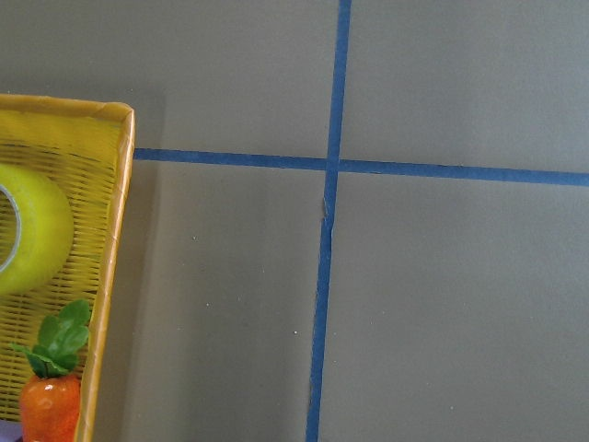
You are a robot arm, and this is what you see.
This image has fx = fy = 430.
i need the depth for the surface at (506,317)
Report lengths in inches. Answer: about 13 inches
What's the z-distance of the surface at (248,256) from the camera (inches)? Answer: about 14 inches
For this image, determine the depth of the surface at (322,93). Report lengths in inches. Answer: about 14 inches
distance from camera to the surface at (144,47) (inches)? Answer: about 15 inches
Can you tell how far the surface at (312,270) is from the camera (inches)? Answer: about 14 inches
depth from camera for the surface at (285,402)
Report lengths in inches. Answer: about 14 inches
